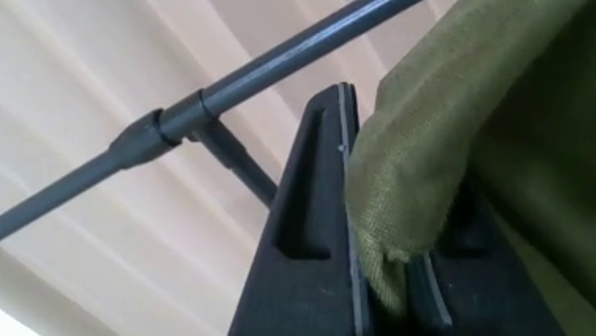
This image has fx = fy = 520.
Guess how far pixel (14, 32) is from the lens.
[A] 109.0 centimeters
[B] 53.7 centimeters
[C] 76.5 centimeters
C
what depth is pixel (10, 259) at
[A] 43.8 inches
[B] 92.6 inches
A
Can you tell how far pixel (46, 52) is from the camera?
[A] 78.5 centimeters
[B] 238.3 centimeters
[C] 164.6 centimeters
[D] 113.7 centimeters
A
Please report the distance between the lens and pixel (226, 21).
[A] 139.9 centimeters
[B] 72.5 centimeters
B
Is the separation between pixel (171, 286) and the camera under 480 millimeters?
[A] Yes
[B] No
B
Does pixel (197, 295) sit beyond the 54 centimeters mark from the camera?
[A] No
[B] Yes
B
